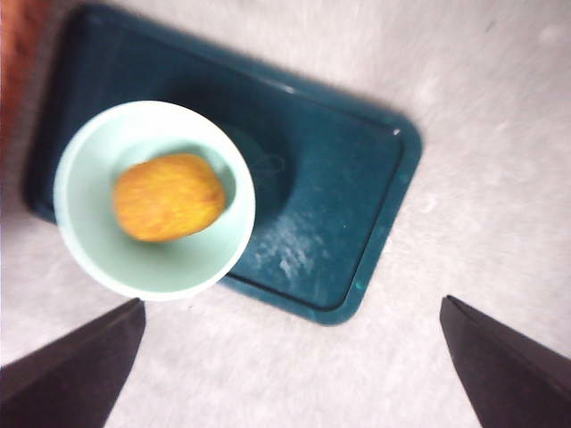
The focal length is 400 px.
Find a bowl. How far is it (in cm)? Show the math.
Position in the image: (129, 134)
Edge pixels: (54, 200), (254, 200)
Span in the image = 254 - 54 = 200 px
Physical span ≈ 12.1 cm
Depth = focal length * physical span / span in the image = 400 * 12.1 / 200 = 24.2 cm
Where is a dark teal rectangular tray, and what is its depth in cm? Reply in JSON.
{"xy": [332, 160], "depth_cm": 28.9}
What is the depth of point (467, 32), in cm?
27.5
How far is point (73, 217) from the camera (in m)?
0.252
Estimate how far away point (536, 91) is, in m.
0.278
